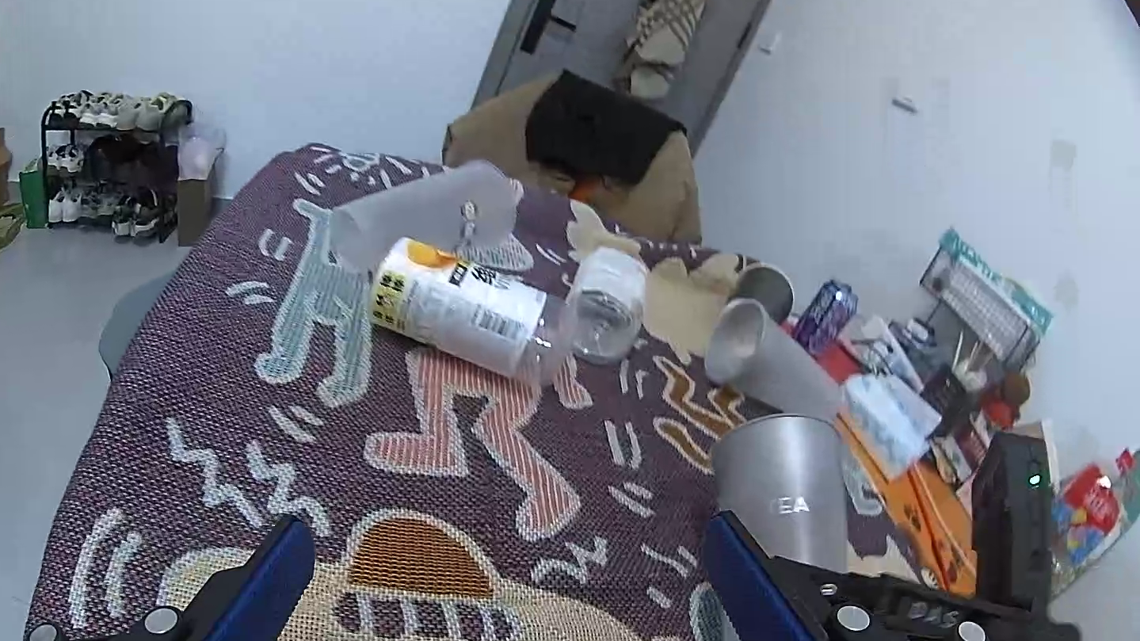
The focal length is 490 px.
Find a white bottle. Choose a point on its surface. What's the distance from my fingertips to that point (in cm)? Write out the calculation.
Where the fingertips would meet: pixel (505, 509), depth ≈ 13.1 cm
White bottle: pixel (482, 315), depth ≈ 29.6 cm
Forward = object depth - fingertip depth = 29.6 - 13.1 = 16.5 cm
Right of the fingertips ≈ -1.5 cm
Down from the fingertips ≈ -7.5 cm
Total distance = sqrt(forward^2 + right^2 + down^2) = sqrt(16.5^2 + (-1.5)^2 + (-7.5)^2) = 18.2 cm
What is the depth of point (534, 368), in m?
0.318
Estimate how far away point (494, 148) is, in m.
0.993
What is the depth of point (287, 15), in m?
1.171
